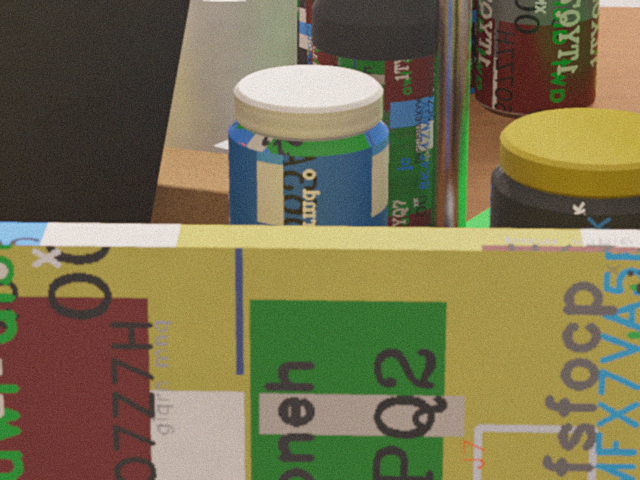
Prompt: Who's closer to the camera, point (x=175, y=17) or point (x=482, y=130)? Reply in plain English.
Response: Comparing how far point (x=175, y=17) and point (x=482, y=130) are from the camera, the nearer is point (x=175, y=17).

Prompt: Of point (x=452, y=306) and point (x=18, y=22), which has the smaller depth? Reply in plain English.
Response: Measured from the camera, the closer of point (x=452, y=306) and point (x=18, y=22) is point (x=452, y=306).

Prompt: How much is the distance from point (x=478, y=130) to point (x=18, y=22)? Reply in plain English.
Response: Taking depth into account, point (x=478, y=130) and point (x=18, y=22) are 0.445 m apart.

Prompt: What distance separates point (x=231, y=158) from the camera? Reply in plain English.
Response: The distance from the camera to point (x=231, y=158) is 1.018 m.

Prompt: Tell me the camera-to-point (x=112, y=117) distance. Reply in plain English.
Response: Seen from the camera, point (x=112, y=117) lies at a depth of 1.115 m.

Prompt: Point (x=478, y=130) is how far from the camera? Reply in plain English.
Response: The depth of point (x=478, y=130) is 1.427 m.

